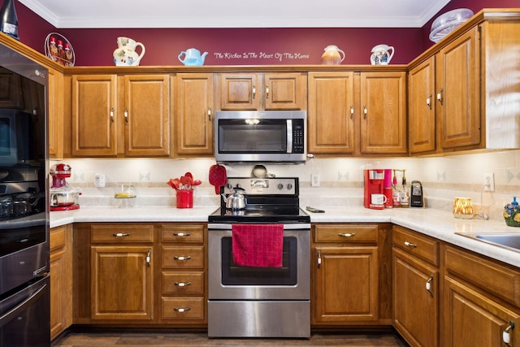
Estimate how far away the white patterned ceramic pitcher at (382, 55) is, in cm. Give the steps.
Edges: (370, 54), (394, 54)
Real size ≈ 19.6 cm
Apparent size = 394 - 370 = 24 px
Focal length ≈ 300 px
Depth = focal length · real size / apparent size = 300 · 19.6 / 24 = 245.0 cm
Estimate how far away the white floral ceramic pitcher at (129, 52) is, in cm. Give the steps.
Edges: (113, 51), (145, 51)
Real size ≈ 26.9 cm
Apparent size = 145 - 113 = 32 px
Depth = focal length · real size / apparent size = 300 · 26.9 / 32 = 252.2 cm
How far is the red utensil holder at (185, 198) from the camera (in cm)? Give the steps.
Edges: (184, 189), (184, 208)
Real size ≈ 16.9 cm
Apparent size = 208 - 189 = 19 px
Depth = focal length · real size / apparent size = 300 · 16.9 / 19 = 266.8 cm
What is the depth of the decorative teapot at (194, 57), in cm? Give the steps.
Edges: (177, 56), (206, 56)
Real size ≈ 24.7 cm
Apparent size = 206 - 177 = 29 px
Depth = focal length · real size / apparent size = 300 · 24.7 / 29 = 255.5 cm
